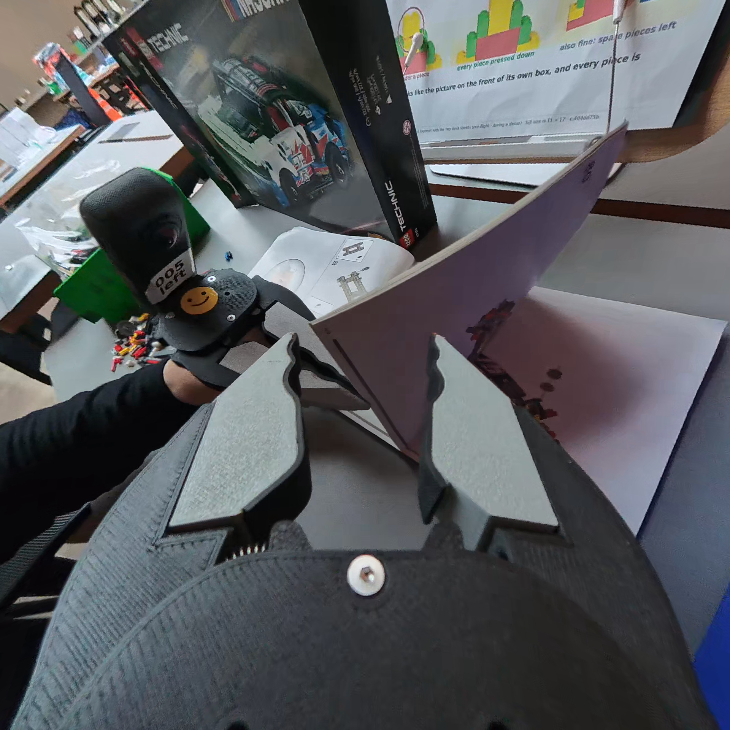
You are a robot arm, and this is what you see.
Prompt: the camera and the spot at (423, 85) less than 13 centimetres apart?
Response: no

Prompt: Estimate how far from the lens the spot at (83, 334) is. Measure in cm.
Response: 63

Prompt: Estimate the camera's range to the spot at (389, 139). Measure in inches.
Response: 11

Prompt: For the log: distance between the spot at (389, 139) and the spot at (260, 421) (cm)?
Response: 29

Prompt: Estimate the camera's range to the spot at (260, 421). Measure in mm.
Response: 85

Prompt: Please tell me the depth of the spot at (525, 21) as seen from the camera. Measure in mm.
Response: 244

